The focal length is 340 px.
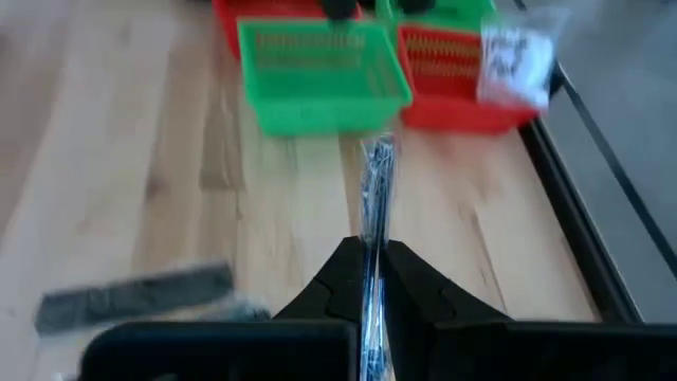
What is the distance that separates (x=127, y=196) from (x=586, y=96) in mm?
2485

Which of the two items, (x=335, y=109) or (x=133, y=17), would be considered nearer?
(x=335, y=109)

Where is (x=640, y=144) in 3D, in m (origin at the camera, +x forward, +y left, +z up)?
(1.916, -1.692, 0.269)

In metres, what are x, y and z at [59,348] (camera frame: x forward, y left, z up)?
(0.224, 0.184, -0.103)

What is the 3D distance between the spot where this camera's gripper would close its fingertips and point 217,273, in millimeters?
195

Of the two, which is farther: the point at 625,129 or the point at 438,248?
the point at 625,129

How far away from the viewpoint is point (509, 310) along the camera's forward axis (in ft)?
0.983

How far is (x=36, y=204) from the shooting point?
10.47 inches

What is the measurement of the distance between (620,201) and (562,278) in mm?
1765

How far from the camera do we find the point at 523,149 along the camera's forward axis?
401 mm

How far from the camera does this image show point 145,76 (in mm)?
348

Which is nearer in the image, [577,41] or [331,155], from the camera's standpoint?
[331,155]

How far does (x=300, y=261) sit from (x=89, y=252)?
160 millimetres

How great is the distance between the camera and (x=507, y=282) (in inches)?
12.33

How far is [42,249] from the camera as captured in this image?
251 millimetres

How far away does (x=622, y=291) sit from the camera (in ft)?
1.026

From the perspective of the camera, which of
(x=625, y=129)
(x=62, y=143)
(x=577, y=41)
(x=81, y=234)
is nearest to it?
(x=81, y=234)

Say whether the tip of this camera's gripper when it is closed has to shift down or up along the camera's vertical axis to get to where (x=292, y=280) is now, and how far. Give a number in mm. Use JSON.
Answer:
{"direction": "down", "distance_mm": 53}

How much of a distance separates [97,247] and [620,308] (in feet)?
1.458

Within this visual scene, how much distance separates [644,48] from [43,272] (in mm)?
3470

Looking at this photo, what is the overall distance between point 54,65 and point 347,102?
29.0 cm

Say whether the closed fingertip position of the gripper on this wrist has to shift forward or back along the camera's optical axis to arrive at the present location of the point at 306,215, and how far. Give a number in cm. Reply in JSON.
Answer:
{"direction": "forward", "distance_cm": 19.8}

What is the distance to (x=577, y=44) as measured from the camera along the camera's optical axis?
7.621 feet

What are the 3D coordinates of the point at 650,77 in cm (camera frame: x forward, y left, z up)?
(229.0, -208.4, 76.8)

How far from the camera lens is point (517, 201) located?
0.362 m

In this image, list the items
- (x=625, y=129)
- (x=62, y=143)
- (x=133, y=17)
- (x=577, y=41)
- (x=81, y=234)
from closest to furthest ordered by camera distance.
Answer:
(x=81, y=234)
(x=62, y=143)
(x=133, y=17)
(x=625, y=129)
(x=577, y=41)

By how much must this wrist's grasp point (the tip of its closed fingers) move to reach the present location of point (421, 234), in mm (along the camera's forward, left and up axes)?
(211, -66, -21)
